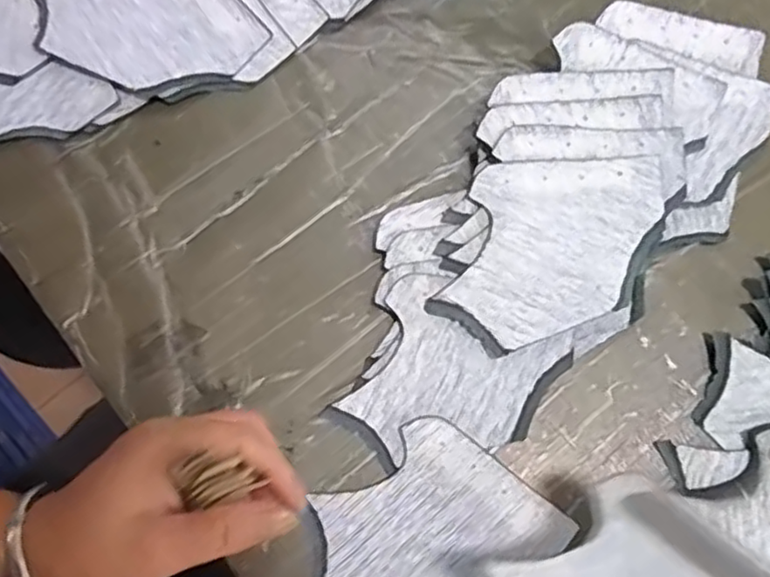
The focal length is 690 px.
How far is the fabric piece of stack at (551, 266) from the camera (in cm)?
38.0
